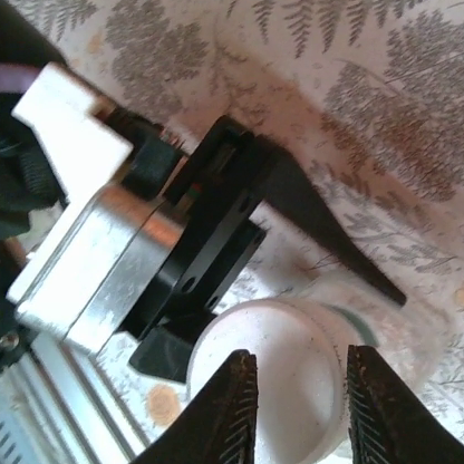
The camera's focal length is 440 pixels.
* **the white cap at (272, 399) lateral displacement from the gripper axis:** Left by 0.7 cm.
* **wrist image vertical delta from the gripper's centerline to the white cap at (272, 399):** Down by 0.4 cm.
